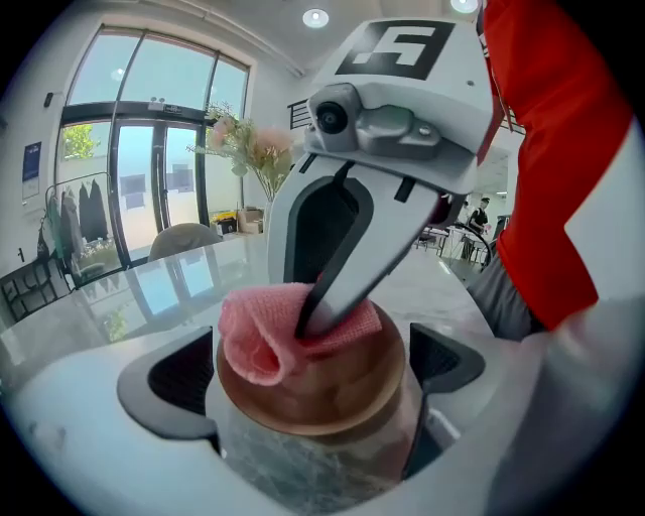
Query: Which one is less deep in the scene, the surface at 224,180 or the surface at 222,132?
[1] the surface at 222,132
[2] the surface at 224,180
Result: 1
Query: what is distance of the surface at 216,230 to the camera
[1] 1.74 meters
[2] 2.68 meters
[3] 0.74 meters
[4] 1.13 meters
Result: 2
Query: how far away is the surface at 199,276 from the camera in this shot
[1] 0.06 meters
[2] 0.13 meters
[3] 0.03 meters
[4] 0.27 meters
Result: 4
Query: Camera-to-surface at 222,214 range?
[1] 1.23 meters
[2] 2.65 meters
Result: 2
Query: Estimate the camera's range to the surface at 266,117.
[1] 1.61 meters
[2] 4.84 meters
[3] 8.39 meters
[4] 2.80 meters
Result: 4
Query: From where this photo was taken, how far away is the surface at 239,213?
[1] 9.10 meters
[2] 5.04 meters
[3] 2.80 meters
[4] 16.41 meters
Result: 3
